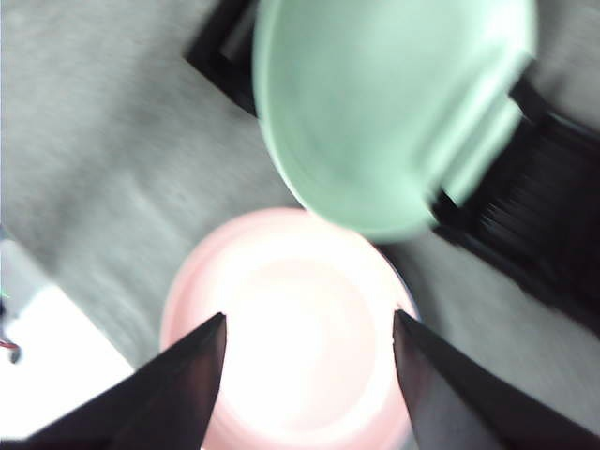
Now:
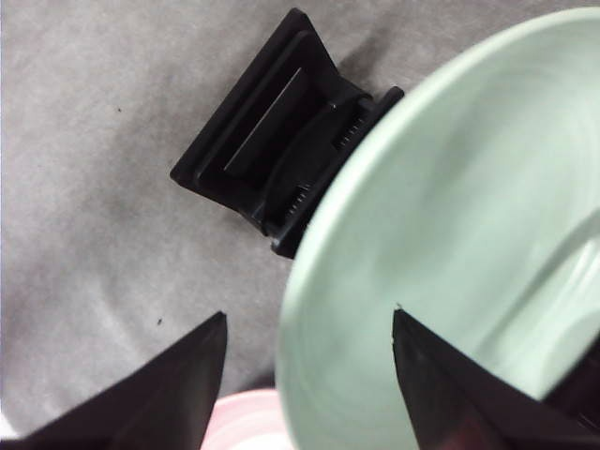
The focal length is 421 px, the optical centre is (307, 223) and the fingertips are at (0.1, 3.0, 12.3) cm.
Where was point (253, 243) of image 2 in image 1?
[248, 127]
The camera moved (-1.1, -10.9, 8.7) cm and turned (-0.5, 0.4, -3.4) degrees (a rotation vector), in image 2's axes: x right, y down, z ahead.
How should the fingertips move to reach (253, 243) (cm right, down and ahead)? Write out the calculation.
In image 1: (248, 127)
Lens distortion: small
Corrected for the turn = (248, 127) rotated by (0.5, -0.4, 3.4) degrees = (251, 120)
Shift in y = 120 - 243 = -123 px
Pixels from centre = 120 - 223 = -103 px
Depth = (focal length × move down - pixels from centre × move ahead) / shift = (421 × (-10.9) - (-103) × 8.7) / (-123) = (-4588.9 - (-896.1)) / (-123) = -3692.8 / (-123) = 30.0 cm
Right of the camera = (x - centre x) × depth / focal length = (253 - 307) × 30.0 / 421 = -3.8 cm
Down from the camera = (y - centre y) × depth / focal length = (243 - 223) × 30.0 / 421 = 1.4 cm
Offset = (right, down, depth) - fingertips = (-3.8, 1.4, 30.0) - (0.1, 3.0, 12.3) = (-3.9, -1.6, 17.7) cm
Between the fingers? no
